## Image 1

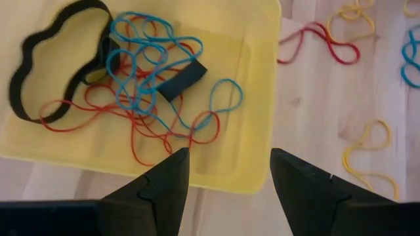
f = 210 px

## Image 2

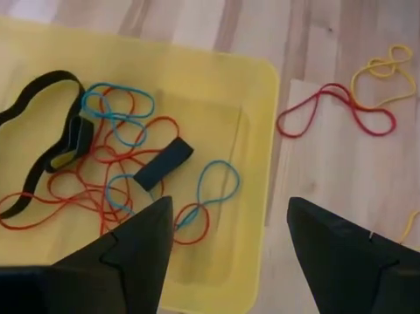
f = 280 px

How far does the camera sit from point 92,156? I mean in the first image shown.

21.0 cm

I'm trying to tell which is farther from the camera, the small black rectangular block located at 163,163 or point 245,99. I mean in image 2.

point 245,99

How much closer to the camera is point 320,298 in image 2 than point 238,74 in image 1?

16.7 cm

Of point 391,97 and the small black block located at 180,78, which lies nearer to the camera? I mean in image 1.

the small black block located at 180,78

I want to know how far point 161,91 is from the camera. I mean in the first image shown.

21.6 cm

